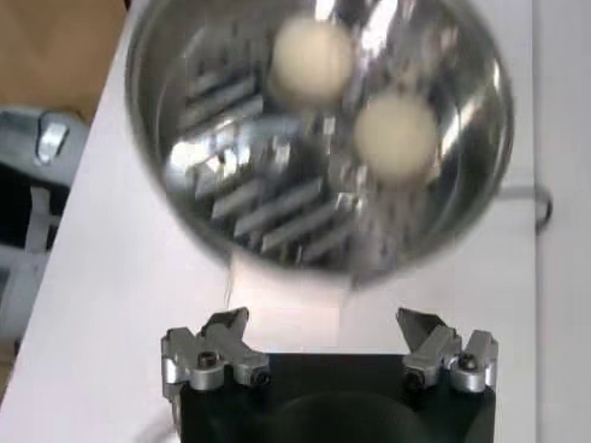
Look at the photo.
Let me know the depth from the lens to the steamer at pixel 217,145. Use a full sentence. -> In this image, the depth of the steamer at pixel 217,145 is roughly 0.350 metres.
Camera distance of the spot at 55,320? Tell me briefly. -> The spot at 55,320 sits 0.439 metres from the camera.
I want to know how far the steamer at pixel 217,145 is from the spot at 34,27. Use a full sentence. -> Measured point to point, the steamer at pixel 217,145 and the spot at 34,27 are 1.453 metres apart.
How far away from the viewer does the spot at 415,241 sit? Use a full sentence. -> The camera's distance to the spot at 415,241 comes out to 0.347 metres.
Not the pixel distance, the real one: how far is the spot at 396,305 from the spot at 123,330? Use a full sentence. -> The straight-line distance between the spot at 396,305 and the spot at 123,330 is 0.319 metres.
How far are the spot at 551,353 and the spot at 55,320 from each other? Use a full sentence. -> The Euclidean distance from the spot at 551,353 to the spot at 55,320 measures 0.588 metres.
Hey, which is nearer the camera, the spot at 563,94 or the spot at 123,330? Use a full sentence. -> From the camera's viewpoint, the closer of the spot at 563,94 and the spot at 123,330 is the spot at 123,330.
